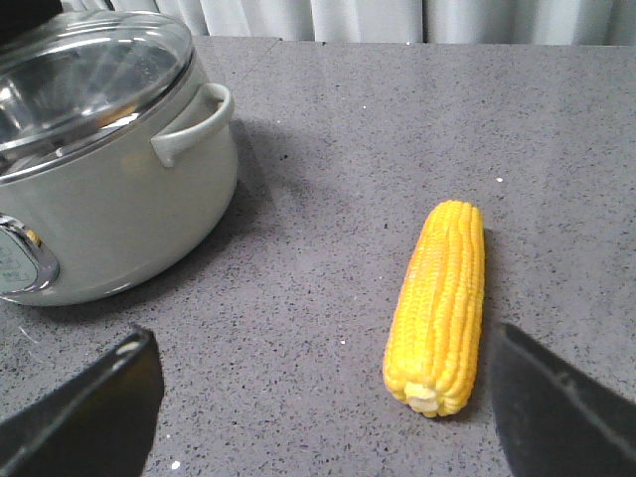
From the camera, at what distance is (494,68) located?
1.784 feet

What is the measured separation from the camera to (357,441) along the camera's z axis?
0.282 metres

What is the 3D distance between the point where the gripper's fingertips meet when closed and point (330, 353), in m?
0.214

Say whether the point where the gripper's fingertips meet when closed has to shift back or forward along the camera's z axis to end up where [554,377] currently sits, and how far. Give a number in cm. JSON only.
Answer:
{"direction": "back", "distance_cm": 3.0}

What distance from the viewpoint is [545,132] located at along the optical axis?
17.76 inches

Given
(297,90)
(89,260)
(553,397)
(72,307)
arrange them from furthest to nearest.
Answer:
(297,90) → (72,307) → (89,260) → (553,397)

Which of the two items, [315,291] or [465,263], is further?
[315,291]

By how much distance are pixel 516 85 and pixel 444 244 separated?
282 mm

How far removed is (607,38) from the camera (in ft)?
1.891

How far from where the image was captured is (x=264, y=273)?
1.260ft

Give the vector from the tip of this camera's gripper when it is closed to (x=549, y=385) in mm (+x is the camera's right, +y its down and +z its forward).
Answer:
(39, -4, -31)

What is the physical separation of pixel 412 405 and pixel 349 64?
45.2 centimetres

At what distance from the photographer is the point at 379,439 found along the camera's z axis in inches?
11.04

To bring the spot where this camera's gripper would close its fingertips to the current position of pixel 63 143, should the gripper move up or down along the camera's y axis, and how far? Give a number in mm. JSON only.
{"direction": "up", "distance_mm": 83}

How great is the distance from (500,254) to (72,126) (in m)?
0.301

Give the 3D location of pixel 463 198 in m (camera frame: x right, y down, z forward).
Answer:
(0.119, -0.025, 0.408)

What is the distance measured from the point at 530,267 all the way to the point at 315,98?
0.319 meters

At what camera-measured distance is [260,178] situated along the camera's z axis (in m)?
0.473

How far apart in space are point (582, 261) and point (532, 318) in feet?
0.207

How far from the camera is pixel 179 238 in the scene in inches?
14.55

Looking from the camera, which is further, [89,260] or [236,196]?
[236,196]

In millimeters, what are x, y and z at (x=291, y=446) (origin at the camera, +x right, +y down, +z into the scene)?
(-18, 128, 286)

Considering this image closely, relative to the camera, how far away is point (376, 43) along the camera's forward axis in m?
0.634

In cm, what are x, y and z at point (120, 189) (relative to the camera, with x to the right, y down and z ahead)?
(-13.2, -2.6, 32.1)

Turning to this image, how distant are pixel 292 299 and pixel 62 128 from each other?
0.188 metres

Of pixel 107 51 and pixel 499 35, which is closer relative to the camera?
pixel 107 51

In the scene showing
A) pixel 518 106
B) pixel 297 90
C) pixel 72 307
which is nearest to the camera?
pixel 72 307
